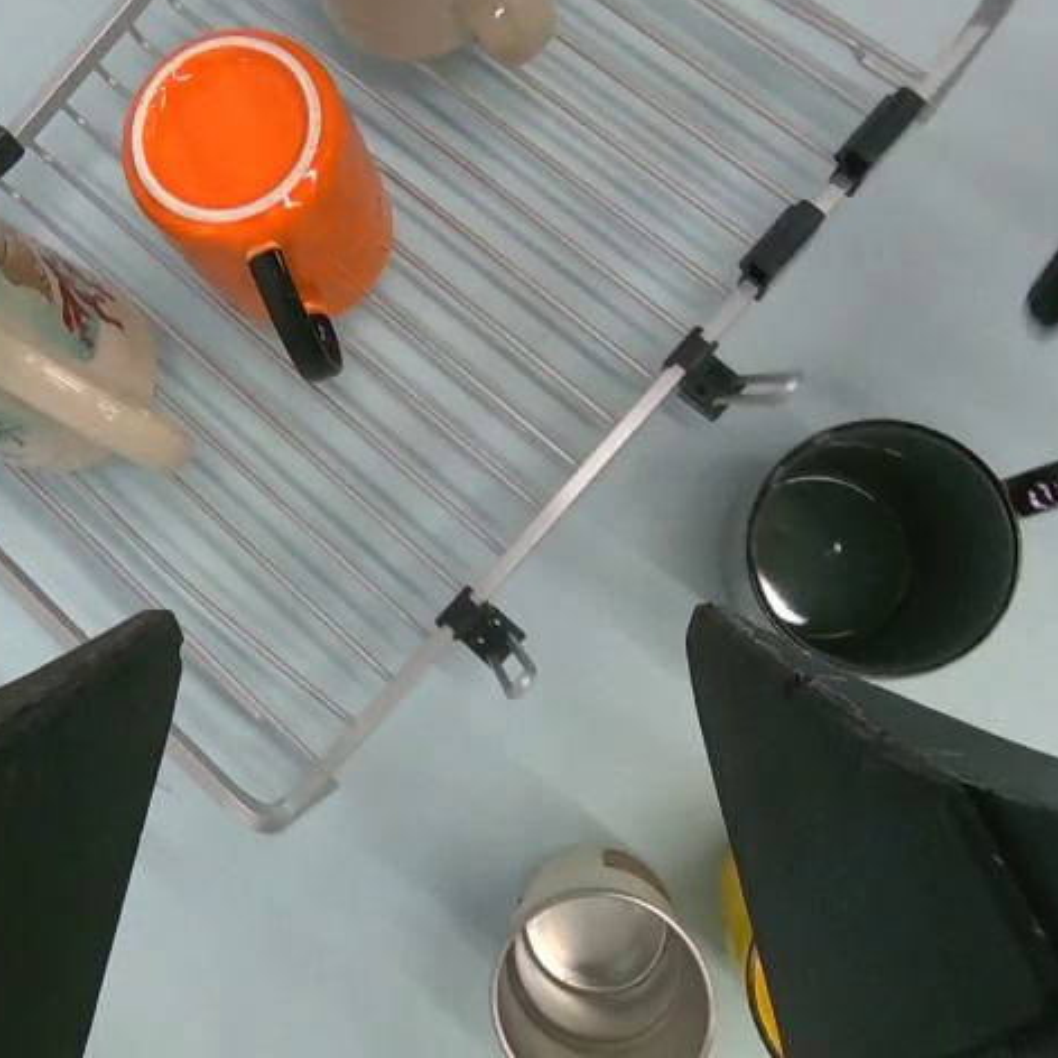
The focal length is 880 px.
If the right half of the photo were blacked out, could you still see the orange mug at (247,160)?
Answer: yes
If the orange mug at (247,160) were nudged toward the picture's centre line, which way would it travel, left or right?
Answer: right
